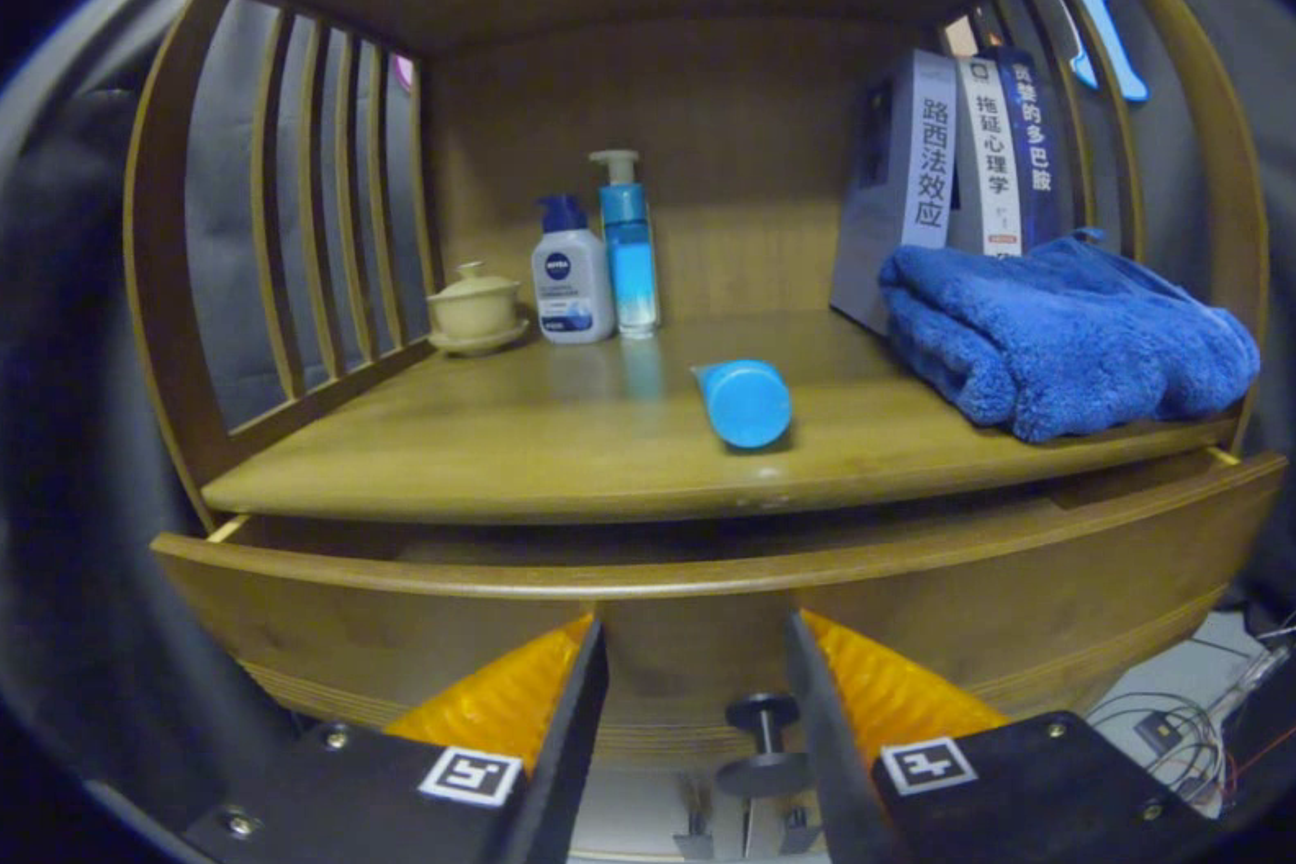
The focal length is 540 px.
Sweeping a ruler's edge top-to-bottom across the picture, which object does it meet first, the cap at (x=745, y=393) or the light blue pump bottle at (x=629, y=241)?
the light blue pump bottle

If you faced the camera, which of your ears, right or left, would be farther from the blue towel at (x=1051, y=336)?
right

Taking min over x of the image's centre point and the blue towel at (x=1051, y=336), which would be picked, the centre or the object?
the centre

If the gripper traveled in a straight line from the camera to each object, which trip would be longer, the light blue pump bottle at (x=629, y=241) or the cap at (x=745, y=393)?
the light blue pump bottle

